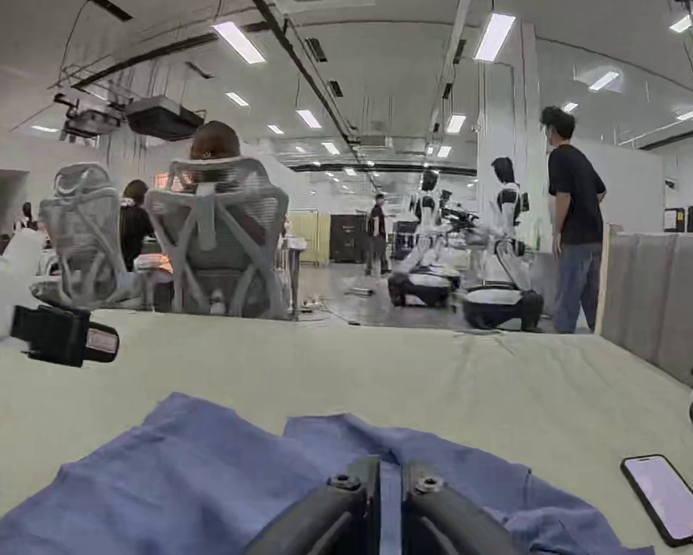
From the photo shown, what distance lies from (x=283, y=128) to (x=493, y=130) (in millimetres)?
4646

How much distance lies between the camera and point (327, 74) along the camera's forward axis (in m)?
6.855

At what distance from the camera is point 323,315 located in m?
3.257

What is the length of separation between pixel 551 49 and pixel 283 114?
5.767 metres

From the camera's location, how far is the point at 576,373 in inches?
23.96

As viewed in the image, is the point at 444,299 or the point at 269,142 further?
the point at 269,142

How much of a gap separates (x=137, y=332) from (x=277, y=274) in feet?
1.866

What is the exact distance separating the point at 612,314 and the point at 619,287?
91 mm

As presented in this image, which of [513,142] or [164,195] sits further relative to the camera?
[513,142]

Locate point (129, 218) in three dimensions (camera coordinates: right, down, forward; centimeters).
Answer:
(-122.2, -34.8, 167.5)

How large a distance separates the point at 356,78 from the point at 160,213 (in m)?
7.233

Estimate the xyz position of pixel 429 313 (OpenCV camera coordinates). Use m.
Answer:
(0.830, 0.354, 3.332)

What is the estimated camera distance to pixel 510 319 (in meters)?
2.593

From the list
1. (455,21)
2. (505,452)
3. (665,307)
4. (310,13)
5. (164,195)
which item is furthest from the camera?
(310,13)

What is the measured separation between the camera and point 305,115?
7.101 meters

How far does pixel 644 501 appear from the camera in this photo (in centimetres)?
22.0

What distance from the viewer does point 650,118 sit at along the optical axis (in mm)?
4912

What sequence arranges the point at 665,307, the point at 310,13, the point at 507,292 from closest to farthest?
the point at 665,307 → the point at 507,292 → the point at 310,13

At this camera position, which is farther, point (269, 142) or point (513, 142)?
point (269, 142)

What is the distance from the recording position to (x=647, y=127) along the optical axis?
16.472ft

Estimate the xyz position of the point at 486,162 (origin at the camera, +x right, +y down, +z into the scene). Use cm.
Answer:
(235.8, -203.6, 536.1)

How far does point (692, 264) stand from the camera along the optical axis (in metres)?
0.480

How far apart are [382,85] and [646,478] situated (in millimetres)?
8140
